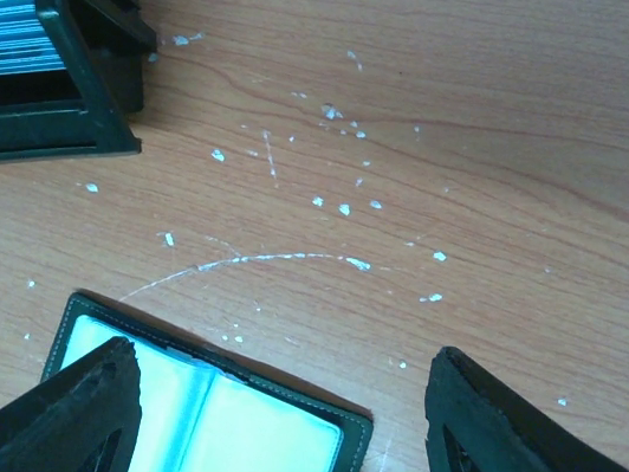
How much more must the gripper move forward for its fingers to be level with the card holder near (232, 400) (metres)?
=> 0.073 m.
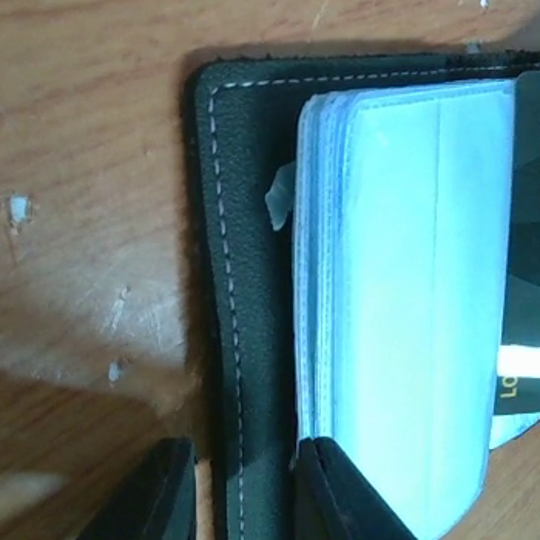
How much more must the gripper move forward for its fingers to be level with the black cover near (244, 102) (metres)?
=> 0.017 m.
